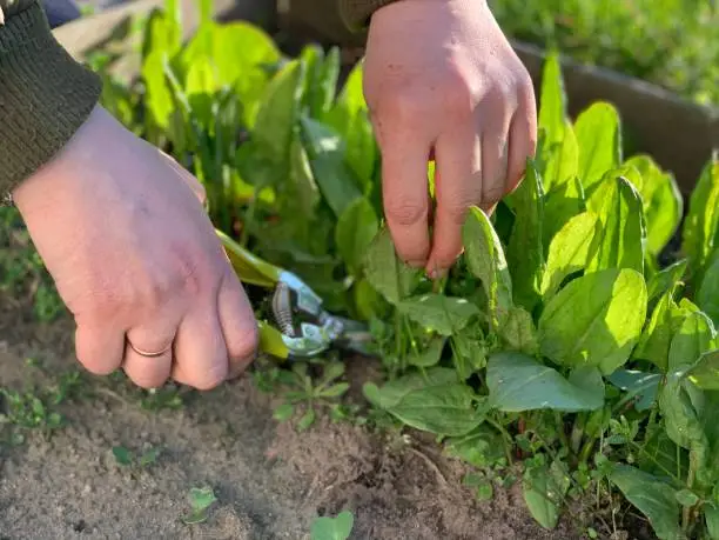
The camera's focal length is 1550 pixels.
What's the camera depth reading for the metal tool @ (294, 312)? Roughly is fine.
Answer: 36 inches
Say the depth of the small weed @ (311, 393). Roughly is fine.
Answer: 36 inches
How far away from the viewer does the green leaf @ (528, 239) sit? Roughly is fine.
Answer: 33 inches
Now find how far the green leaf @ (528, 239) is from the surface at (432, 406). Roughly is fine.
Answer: 4 inches
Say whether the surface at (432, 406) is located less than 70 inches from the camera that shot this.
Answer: yes
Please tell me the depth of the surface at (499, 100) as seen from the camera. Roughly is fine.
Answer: 31 inches
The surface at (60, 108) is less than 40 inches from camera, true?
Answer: yes
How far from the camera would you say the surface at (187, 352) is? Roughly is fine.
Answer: 30 inches
